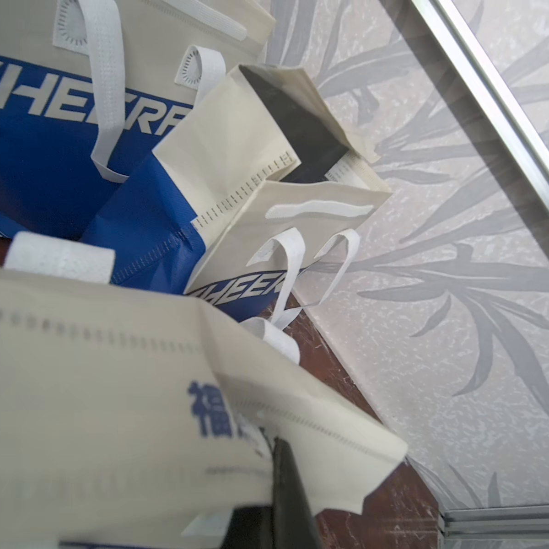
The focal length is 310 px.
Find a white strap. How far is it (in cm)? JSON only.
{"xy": [201, 69], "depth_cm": 25.2}
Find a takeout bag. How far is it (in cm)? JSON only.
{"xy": [18, 109], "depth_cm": 20.1}
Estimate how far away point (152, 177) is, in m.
0.201
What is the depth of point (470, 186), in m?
0.438
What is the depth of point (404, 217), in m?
0.492
